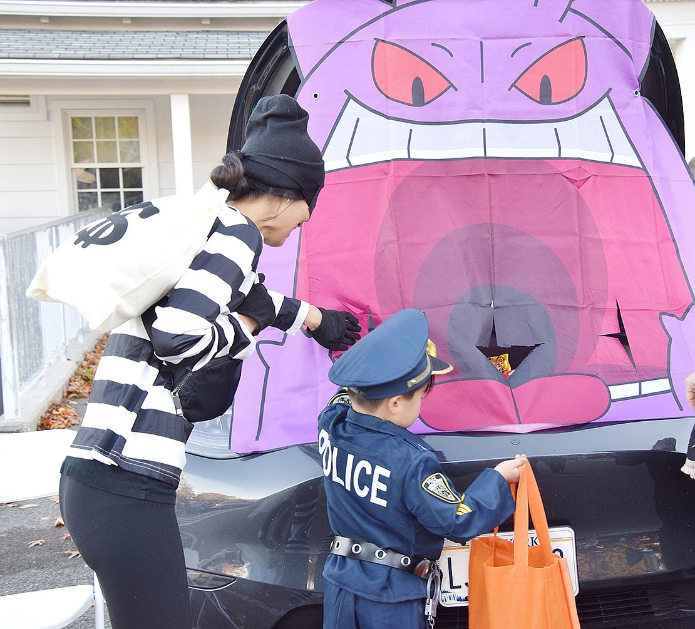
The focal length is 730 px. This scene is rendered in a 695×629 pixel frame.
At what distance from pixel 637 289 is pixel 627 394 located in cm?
46

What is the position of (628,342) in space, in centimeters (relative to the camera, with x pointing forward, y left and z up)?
(248, -96, -9)

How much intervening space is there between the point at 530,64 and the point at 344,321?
53.3 inches

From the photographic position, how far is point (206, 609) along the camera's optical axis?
2.09 m

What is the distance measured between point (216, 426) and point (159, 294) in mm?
1021

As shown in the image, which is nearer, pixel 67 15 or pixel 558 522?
pixel 558 522

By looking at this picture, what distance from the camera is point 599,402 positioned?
7.43ft

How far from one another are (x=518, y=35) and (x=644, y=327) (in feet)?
4.13

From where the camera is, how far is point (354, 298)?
257 centimetres

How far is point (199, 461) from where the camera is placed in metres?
2.27

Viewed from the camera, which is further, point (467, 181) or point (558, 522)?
point (467, 181)

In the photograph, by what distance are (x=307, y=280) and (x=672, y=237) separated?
4.47 feet

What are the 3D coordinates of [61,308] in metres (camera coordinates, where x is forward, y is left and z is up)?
(6.92, 2.71, 0.06)

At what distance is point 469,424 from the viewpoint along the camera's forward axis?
2.21m

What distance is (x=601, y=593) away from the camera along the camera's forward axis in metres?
2.09

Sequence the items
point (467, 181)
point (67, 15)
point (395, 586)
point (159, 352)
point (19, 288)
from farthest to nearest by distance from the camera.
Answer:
point (67, 15) > point (19, 288) > point (467, 181) > point (395, 586) > point (159, 352)

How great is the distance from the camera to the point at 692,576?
210 cm

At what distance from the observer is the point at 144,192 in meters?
10.5

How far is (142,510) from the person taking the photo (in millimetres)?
1597

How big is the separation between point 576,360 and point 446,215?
708 millimetres

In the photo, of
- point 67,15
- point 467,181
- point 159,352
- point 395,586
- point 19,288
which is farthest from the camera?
point 67,15

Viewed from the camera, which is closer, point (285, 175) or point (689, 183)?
point (285, 175)

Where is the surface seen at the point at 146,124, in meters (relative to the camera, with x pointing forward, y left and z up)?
(10.33, 2.85, 2.70)
